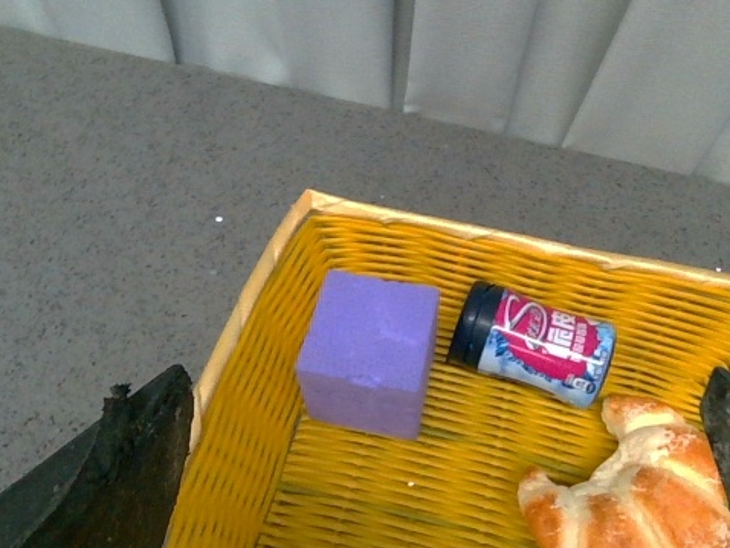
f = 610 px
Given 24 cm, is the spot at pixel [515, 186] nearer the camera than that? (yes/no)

No.

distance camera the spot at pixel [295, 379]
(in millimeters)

~323 mm.

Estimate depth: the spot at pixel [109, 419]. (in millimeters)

~84 mm.

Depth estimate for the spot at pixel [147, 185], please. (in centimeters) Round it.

~43 cm.

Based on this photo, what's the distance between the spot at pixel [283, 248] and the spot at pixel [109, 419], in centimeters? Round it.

~24 cm.

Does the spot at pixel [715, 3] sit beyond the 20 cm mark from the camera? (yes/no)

Yes.

